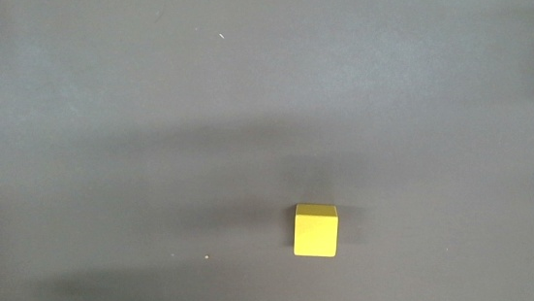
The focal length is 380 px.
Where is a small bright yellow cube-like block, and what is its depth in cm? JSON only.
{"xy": [315, 219], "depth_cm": 42.7}
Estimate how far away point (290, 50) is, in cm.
43.0
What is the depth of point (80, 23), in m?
0.426
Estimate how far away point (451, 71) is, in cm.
43.3
